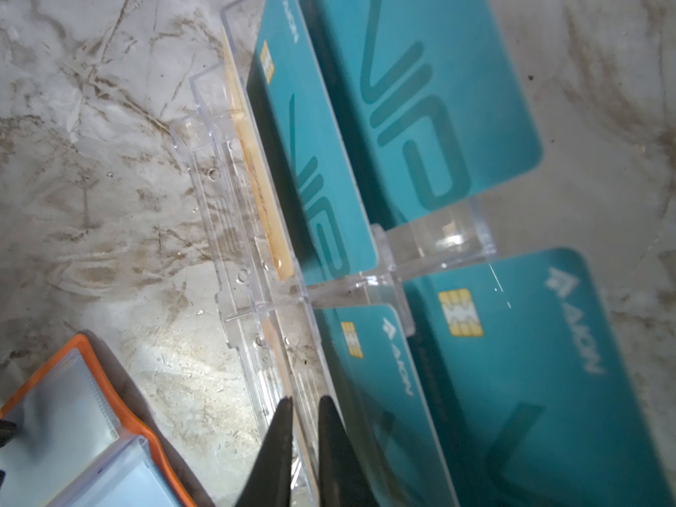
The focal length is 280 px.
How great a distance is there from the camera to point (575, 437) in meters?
0.059

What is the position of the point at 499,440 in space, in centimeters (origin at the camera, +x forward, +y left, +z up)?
(7.1, -3.7, -4.0)

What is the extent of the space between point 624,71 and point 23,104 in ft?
1.202

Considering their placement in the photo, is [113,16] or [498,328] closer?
[498,328]

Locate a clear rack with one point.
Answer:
(223,183)

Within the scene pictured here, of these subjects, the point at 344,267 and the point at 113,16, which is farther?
the point at 113,16

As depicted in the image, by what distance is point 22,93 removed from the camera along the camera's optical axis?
0.171 m

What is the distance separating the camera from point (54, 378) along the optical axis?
0.516 ft

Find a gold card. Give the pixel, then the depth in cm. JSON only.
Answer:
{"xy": [283, 373], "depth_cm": 16.3}

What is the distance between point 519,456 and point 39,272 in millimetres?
259

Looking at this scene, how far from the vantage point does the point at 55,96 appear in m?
0.171

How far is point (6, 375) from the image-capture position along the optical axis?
16.4 cm

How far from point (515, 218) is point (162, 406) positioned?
228 millimetres

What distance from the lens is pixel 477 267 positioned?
66 mm

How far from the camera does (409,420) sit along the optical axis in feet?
0.253

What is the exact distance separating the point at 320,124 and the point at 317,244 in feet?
0.116

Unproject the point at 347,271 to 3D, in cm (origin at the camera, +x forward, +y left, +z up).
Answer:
(8.4, -0.2, -0.5)

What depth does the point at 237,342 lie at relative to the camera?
0.164 metres
